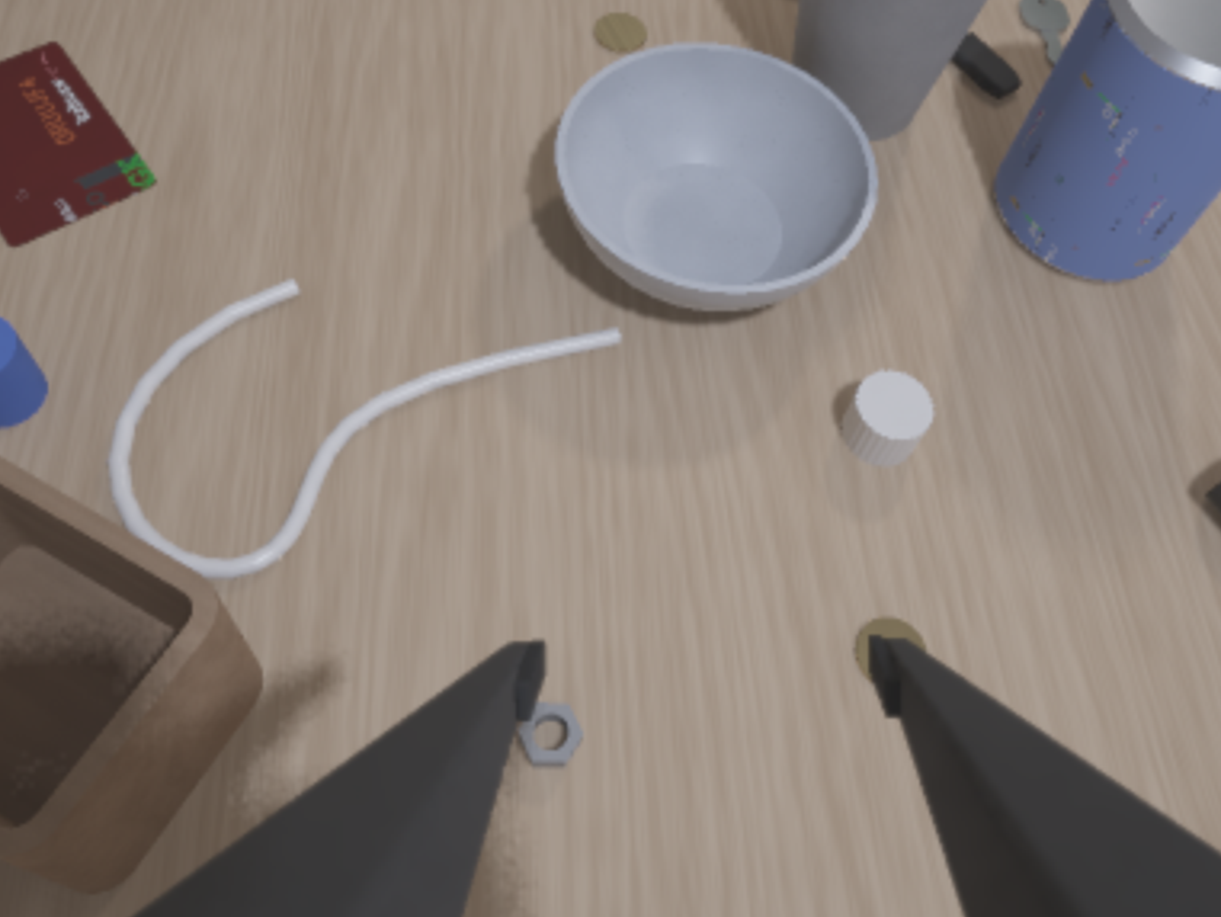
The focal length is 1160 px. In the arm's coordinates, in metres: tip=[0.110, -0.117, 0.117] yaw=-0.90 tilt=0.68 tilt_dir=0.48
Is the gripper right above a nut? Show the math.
Nut: pixel (559, 716)
Where the gripper would land if it went straight down: (601, 869)
Offset right in the image ≈ -0.014 m
Offset up in the image ≈ 0.039 m
Image right, in the arm's axes = (cos(yaw), sin(yaw)) = (cos(-0.90), sin(-0.90)) = (0.622, -0.783)
Image up, in the arm's axes = (-sin(yaw), cos(yaw)) = (0.783, 0.622)
Move = offset right × image right + offset up × image up = -0.014 × (0.622, -0.783) + 0.039 × (0.783, 0.622) = (0.022, 0.035) m
New position = tip + move = (0.110, -0.117) + (0.022, 0.035) = (0.132, -0.082) m
Length of the move = √(0.022² + 0.035²) = 0.041 m
Lined up (within 0.02 m)? 0.041 ≥ 0.02, so no
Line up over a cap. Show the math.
Cap: pixel (886, 418)
Where the gripper would land if it went straight down: (601, 869)
Offset right in the image ≈ 0.088 m
Offset up in the image ≈ 0.135 m
Image right, in the arm's axes = (cos(yaw), sin(yaw)) = (cos(-0.90), sin(-0.90)) = (0.622, -0.783)
Image up, in the arm's axes = (-sin(yaw), cos(yaw)) = (0.783, 0.622)
Move = offset right × image right + offset up × image up = 0.088 × (0.622, -0.783) + 0.135 × (0.783, 0.622) = (0.160, 0.015) m
New position = tip + move = (0.110, -0.117) + (0.160, 0.015) = (0.270, -0.102) m
Length of the move = √(0.160² + 0.015²) = 0.161 m
Lined up to begin with (within 0.02 m)? 0.161 ≥ 0.02, so no
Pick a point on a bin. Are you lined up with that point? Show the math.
Bin: pixel (1, 662)
Where the gripper would land if it went straight down: (601, 869)
Offset right in the image ≈ -0.170 m
Offset up in the image ≈ 0.049 m
Image right, in the arm's axes = (cos(yaw), sin(yaw)) = (cos(-0.90), sin(-0.90)) = (0.622, -0.783)
Image up, in the arm's axes = (-sin(yaw), cos(yaw)) = (0.783, 0.622)
Move = offset right × image right + offset up × image up = -0.170 × (0.622, -0.783) + 0.049 × (0.783, 0.622) = (-0.067, 0.164) m
New position = tip + move = (0.110, -0.117) + (-0.067, 0.164) = (0.043, 0.047) m
Length of the move = √((-0.067)² + 0.164²) = 0.177 m
Lined up (within 0.02 m)? 0.177 ≥ 0.02, so no
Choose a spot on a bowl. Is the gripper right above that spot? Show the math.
Bowl: pixel (716, 174)
Where the gripper would land if it went straight down: (601, 869)
Offset right in the image ≈ 0.037 m
Offset up in the image ≈ 0.248 m
Image right, in the arm's axes = (cos(yaw), sin(yaw)) = (cos(-0.90), sin(-0.90)) = (0.622, -0.783)
Image up, in the arm's axes = (-sin(yaw), cos(yaw)) = (0.783, 0.622)
Move = offset right × image right + offset up × image up = 0.037 × (0.622, -0.783) + 0.248 × (0.783, 0.622) = (0.217, 0.125) m
New position = tip + move = (0.110, -0.117) + (0.217, 0.125) = (0.327, 0.008) m
Length of the move = √(0.217² + 0.125²) = 0.250 m
Lined up (within 0.02 m)? 0.250 ≥ 0.02, so no
